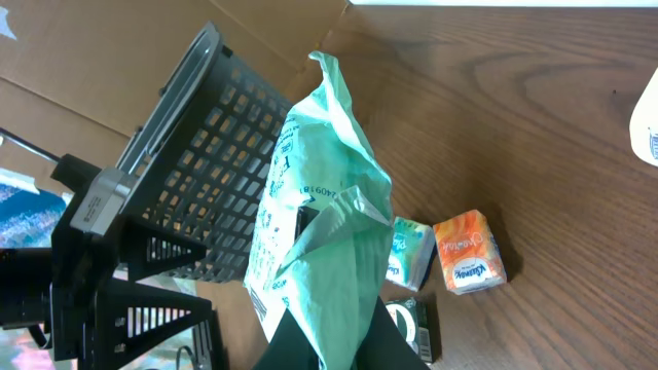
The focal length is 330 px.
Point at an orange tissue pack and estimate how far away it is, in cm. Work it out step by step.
Position in the image: (469, 255)
Edges: (456, 216), (478, 288)
Size in the image = √((478 − 456)² + (288 − 216)²) = 75 px
Actual size ≈ 7.7 cm
Depth = focal length × actual size ÷ size in the image = 330 × 7.7 ÷ 75 = 33.9 cm
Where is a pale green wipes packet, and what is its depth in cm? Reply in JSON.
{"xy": [316, 273], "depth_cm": 7.0}
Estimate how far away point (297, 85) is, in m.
0.90
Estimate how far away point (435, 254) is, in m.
0.39
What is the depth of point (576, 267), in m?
0.28
